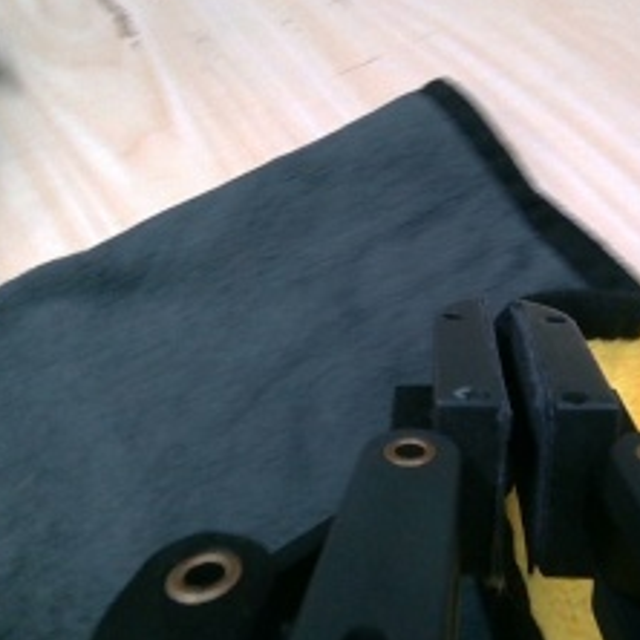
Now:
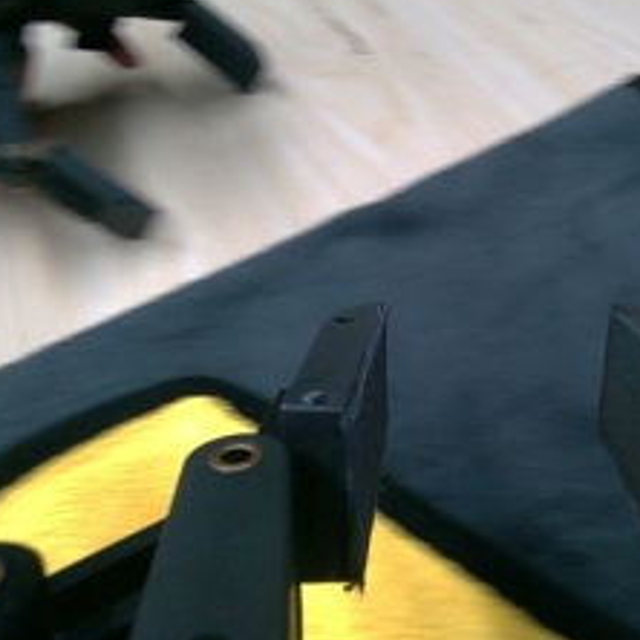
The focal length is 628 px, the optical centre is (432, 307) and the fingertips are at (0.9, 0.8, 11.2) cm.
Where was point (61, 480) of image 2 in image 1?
out of view
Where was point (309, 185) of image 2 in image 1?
[26, 218]
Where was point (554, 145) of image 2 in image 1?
[328, 172]
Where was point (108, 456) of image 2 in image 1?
out of view
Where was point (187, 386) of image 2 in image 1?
out of view
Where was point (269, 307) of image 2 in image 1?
out of view
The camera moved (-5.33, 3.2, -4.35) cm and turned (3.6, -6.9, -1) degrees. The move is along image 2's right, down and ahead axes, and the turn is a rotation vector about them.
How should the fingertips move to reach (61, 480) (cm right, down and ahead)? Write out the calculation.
Same point in image 1: out of view, so can't triangulate
Depth ≈ 16.2 cm
Right of the camera = (x - centre x) × depth / focal length = (61 - 432) × 16.2 / 628 = -9.6 cm
Down from the camera = (y - centre y) × depth / focal length = (480 - 307) × 16.2 / 628 = 4.5 cm
From the fingertips = (right, down, depth) - fingertips = (-9.6, 4.5, 16.2) - (0.9, 0.8, 11.2) = (-10.5, 3.7, 5.0) cm
Between the fingers? no
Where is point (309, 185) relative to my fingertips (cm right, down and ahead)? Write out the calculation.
Same point in image 1: (26, 218)
Lens distortion: small
Without the rotation = (26, 218) rotated by (-3.6, 6.9, 1) degrees = (129, 257)
Shift in x = 129 - 309 = -180 px
Pixels from centre = 129 - 432 = -303 px
Depth = (focal length × move right - pixels from centre × move ahead) / shift = (628 × (-5.33) - (-303) × (-4.35)) / (-180) = (-3347.24 - 1318.05) / (-180) = -4665.29 / (-180) = 25.9 cm
Right of the camera = (x - centre x) × depth / focal length = (309 - 432) × 25.9 / 628 = -5.1 cm
Down from the camera = (y - centre y) × depth / focal length = (185 - 307) × 25.9 / 628 = -5.0 cm
From the fingertips = (right, down, depth) - fingertips = (-5.1, -5.0, 25.9) - (0.9, 0.8, 11.2) = (-6.0, -5.8, 14.7) cm
Between the fingers? no
